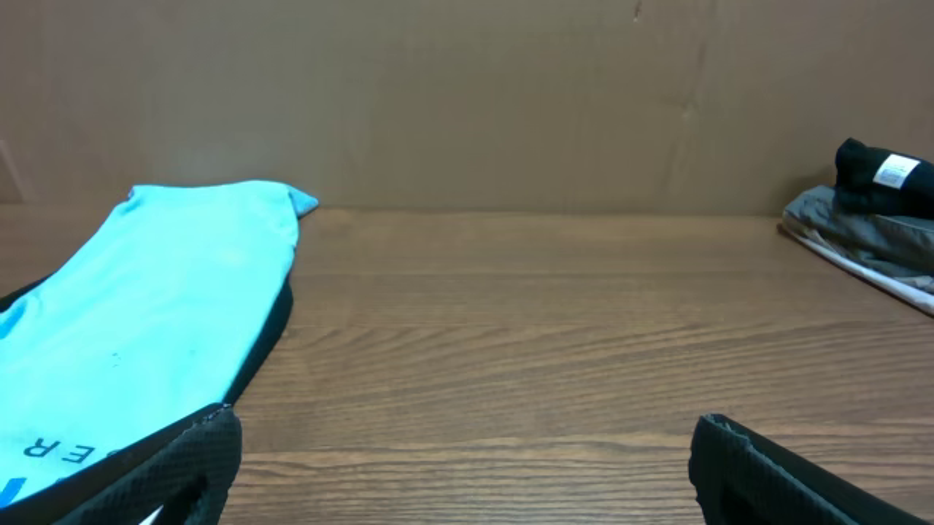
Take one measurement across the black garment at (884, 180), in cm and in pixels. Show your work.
Physical span ~ 7.0 cm
Edge pixels: (882, 213), (887, 150)
Apparent span = sqrt((887 - 882)**2 + (213 - 150)**2) = 63 px
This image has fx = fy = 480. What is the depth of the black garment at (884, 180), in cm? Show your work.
Depth = focal length * physical span / apparent span = 480 * 7.0 / 63 = 53.3 cm
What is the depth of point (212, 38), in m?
0.50
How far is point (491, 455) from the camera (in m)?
0.30
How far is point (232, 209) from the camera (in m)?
0.50
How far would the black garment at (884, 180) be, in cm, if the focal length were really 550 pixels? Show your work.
Depth = focal length * physical span / apparent span = 550 * 7.0 / 63 = 61.1 cm
